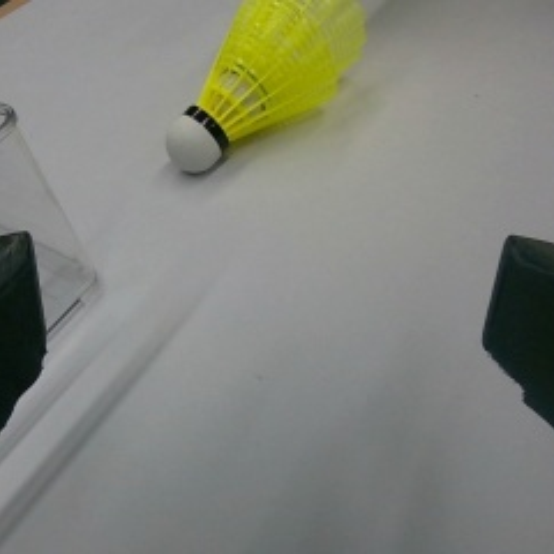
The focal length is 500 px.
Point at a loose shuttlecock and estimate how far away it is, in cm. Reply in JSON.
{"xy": [271, 70], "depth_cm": 22.9}
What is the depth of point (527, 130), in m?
0.22
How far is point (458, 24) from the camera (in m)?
0.29
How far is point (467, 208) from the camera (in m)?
0.20
